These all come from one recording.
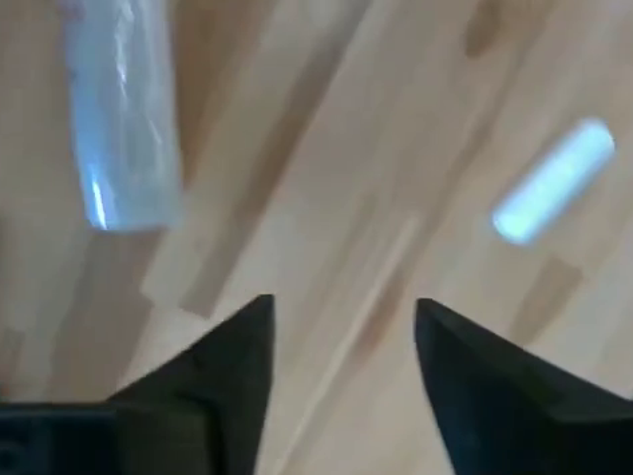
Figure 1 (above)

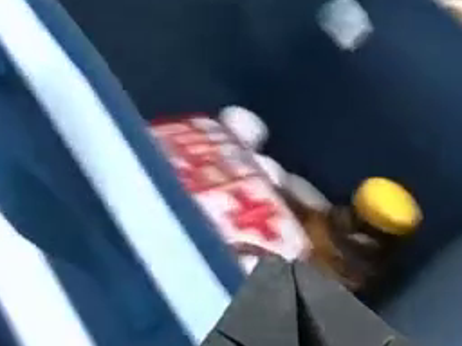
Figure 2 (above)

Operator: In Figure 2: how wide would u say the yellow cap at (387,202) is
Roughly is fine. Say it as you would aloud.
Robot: six centimetres
